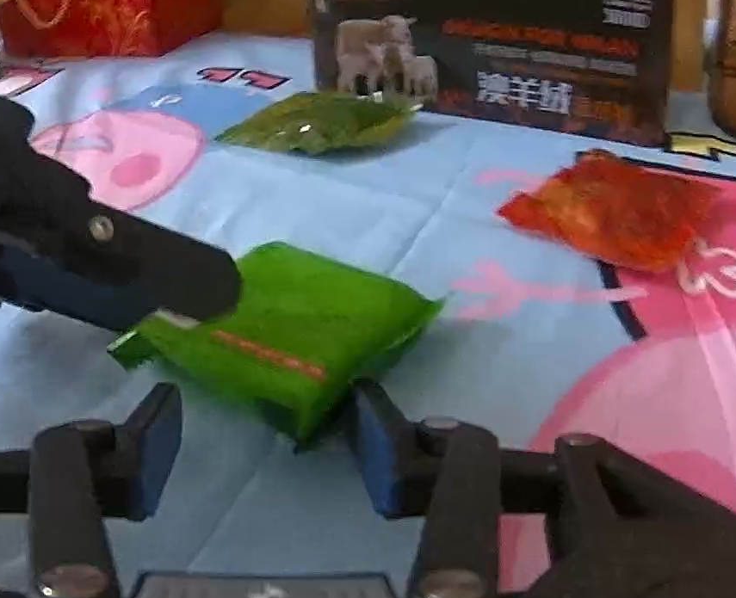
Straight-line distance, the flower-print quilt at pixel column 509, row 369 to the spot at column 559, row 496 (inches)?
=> I don't see any flower-print quilt in this image.
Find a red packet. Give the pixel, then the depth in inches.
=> column 614, row 209, 9.2 inches
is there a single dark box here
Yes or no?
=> yes
